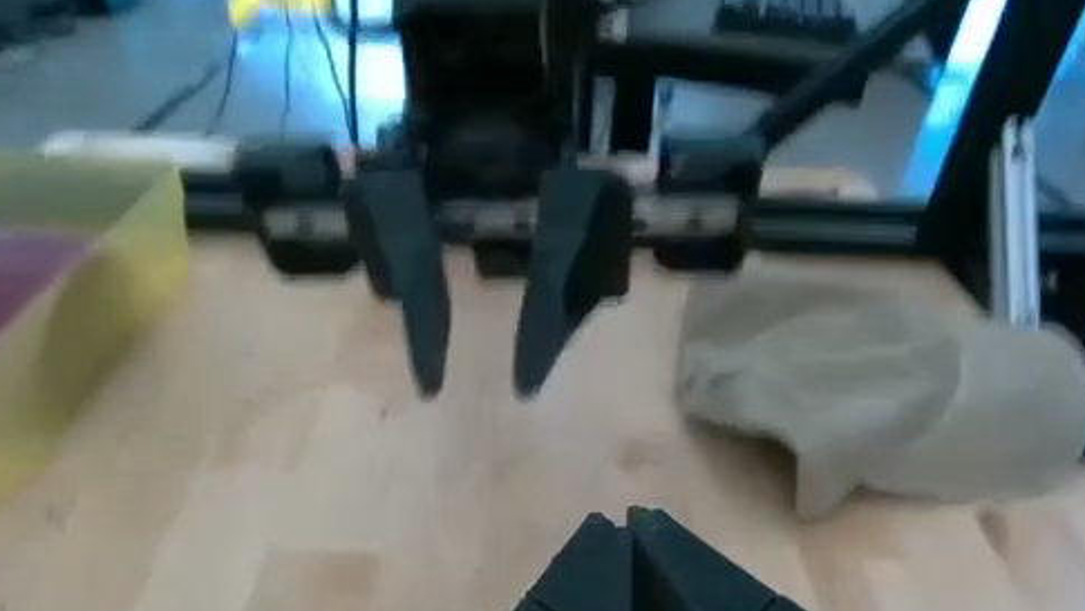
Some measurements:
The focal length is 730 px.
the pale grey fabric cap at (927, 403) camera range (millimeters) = 347
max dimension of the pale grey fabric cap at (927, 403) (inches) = 8.2
